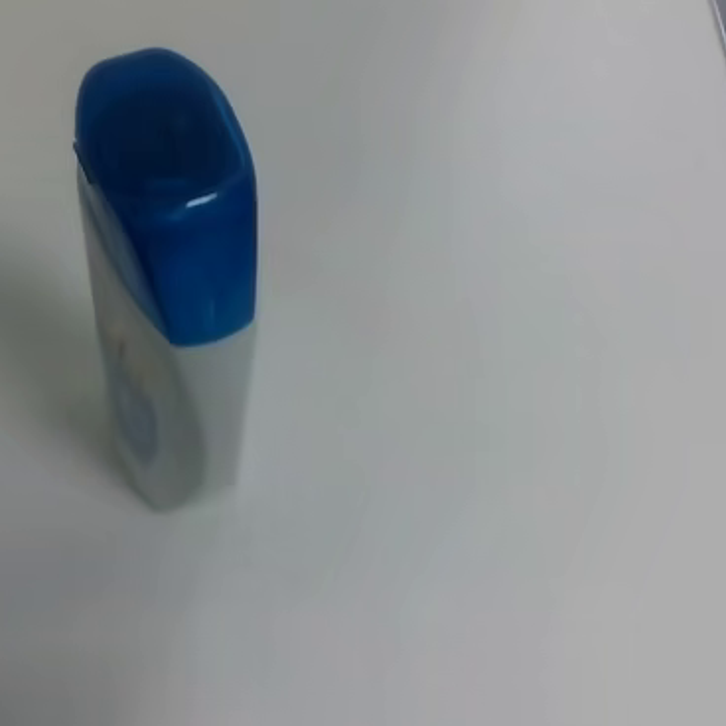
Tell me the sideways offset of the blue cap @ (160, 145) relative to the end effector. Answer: left 3.0 cm
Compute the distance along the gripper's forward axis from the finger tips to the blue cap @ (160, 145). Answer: 14.0 cm
